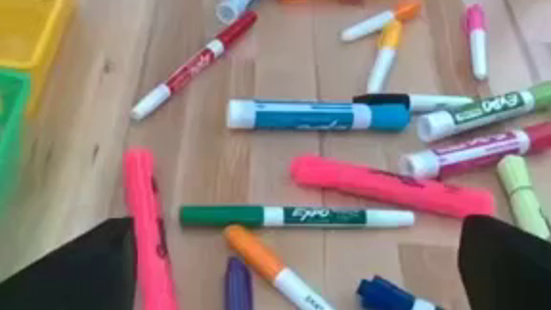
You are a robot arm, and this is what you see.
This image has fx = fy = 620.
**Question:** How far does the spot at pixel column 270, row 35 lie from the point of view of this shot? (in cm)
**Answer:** Approximately 47.0 centimetres.

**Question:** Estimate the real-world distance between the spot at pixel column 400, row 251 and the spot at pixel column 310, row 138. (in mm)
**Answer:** I'd say 94 millimetres.

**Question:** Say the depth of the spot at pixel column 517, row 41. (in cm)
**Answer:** The spot at pixel column 517, row 41 sits about 51.4 centimetres away.

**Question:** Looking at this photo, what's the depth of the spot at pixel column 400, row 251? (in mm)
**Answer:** About 359 millimetres.

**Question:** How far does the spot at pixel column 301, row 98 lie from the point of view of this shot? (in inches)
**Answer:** 16.9 inches, roughly.

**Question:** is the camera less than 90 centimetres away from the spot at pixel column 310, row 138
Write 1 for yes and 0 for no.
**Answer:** 1

